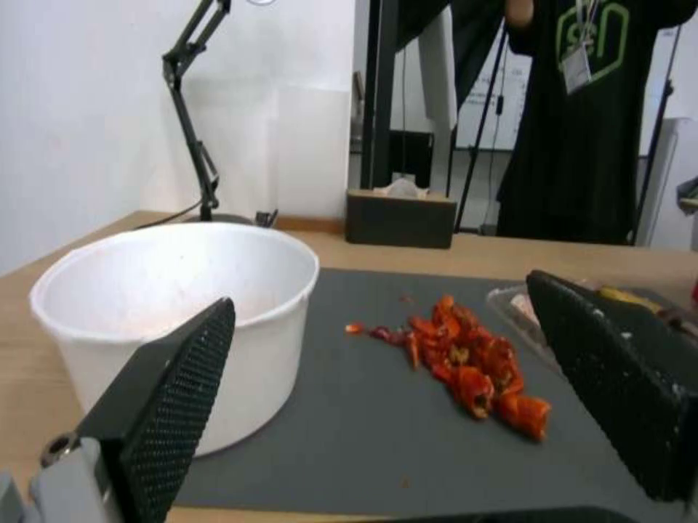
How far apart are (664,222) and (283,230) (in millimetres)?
2994

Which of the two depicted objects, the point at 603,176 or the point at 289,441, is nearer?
the point at 289,441

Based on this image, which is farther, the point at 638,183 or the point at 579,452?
the point at 638,183

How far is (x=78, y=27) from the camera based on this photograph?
72.9cm

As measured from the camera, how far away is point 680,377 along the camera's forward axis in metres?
0.071

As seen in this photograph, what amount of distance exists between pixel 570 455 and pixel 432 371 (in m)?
0.133

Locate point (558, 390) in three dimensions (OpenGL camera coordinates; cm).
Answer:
(22.3, -10.0, -37.3)

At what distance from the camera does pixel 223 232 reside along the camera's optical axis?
42.6 centimetres

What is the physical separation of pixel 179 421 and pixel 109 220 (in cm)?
92.5

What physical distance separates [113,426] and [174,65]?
2.429ft

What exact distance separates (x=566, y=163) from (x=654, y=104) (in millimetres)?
1952

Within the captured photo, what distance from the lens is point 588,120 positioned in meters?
1.142

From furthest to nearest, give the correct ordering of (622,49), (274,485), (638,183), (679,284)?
(638,183), (622,49), (679,284), (274,485)

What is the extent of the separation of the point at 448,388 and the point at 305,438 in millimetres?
156

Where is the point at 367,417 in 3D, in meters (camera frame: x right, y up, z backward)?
(0.017, -0.105, -0.322)

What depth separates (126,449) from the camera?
65mm

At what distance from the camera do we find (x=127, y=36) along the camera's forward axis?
0.736m

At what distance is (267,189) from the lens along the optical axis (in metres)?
0.821

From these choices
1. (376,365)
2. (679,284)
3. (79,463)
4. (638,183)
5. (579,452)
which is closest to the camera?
(79,463)

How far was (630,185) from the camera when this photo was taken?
3.857ft

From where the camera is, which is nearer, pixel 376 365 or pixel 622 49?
pixel 376 365

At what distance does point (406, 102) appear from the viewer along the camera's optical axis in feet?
8.474

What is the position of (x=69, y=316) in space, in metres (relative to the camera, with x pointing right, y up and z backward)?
(-0.227, -0.031, -0.282)
